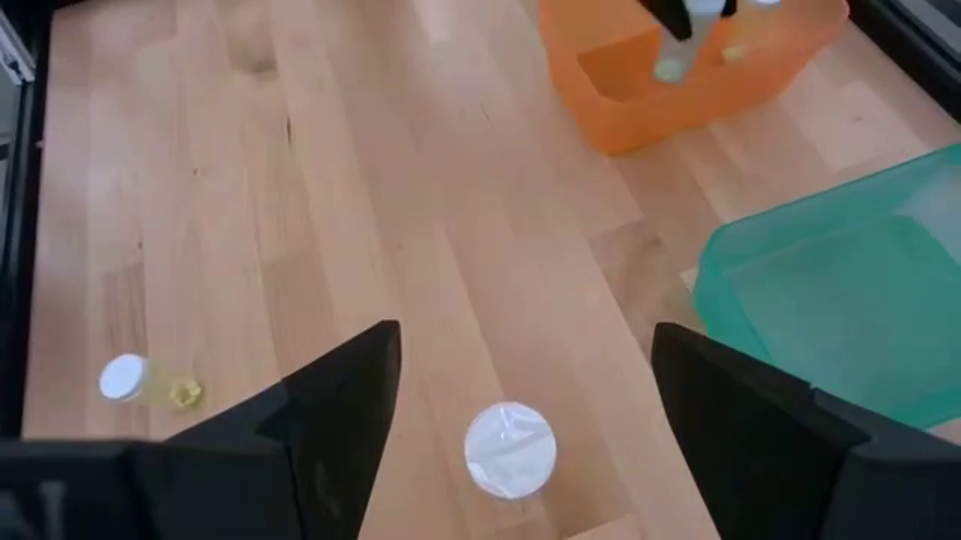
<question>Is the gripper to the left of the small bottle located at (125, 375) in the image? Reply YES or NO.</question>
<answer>NO.</answer>
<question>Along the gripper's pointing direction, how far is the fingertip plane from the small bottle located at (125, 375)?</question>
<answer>About 148 mm.</answer>
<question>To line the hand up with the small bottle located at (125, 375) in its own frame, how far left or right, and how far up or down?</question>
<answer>Left: 219 mm; down: 103 mm.</answer>
